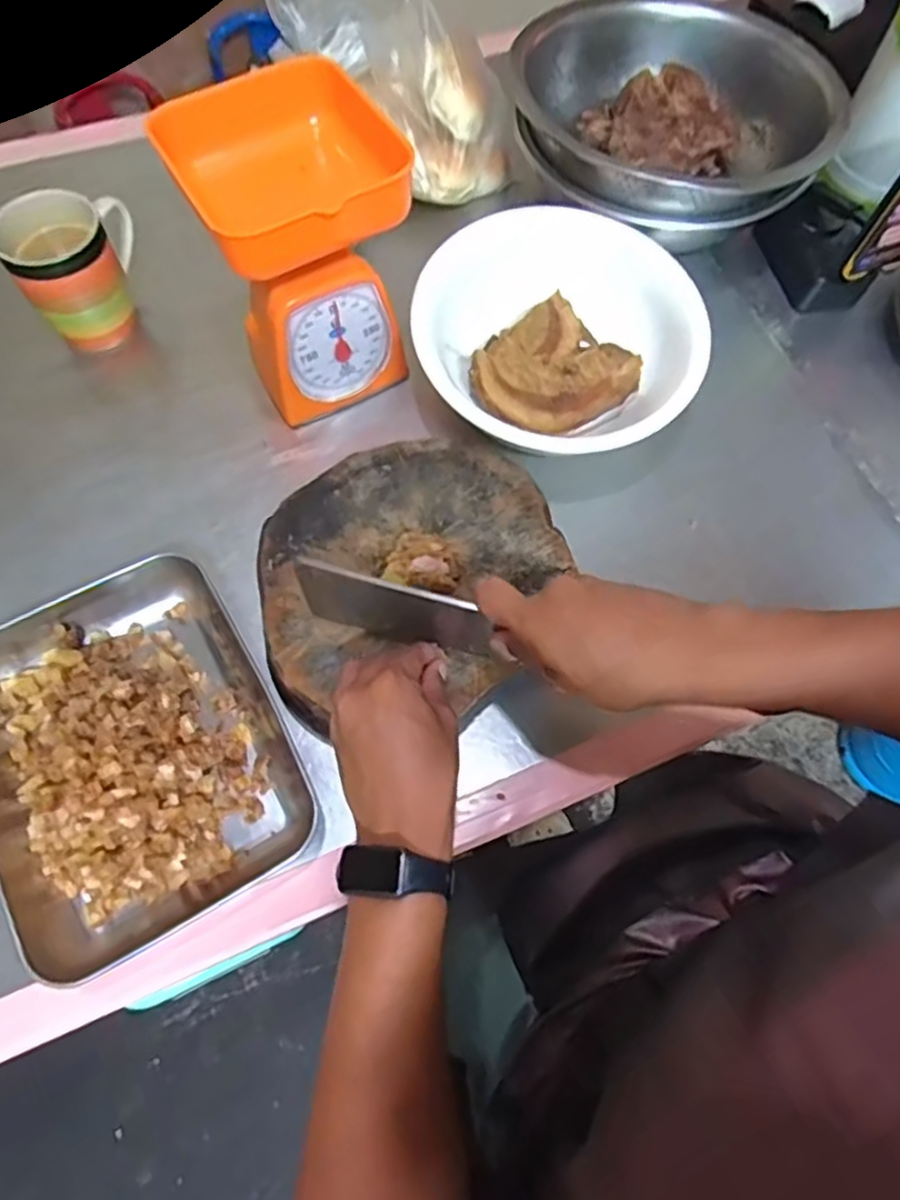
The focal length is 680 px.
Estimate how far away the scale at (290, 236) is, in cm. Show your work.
Endpoints: (248, 74), (392, 387)
Real size ~ 28.5 cm
Apparent size = sqrt((392 - 248)**2 + (387 - 74)**2) = 345 px
Depth = focal length * real size / apparent size = 680 * 28.5 / 345 = 56.2 cm
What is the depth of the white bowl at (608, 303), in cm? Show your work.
Endpoints: (409, 332), (712, 332)
Real size ~ 26.7 cm
Apparent size = 712 - 409 = 303 px
Depth = focal length * real size / apparent size = 680 * 26.7 / 303 = 59.9 cm
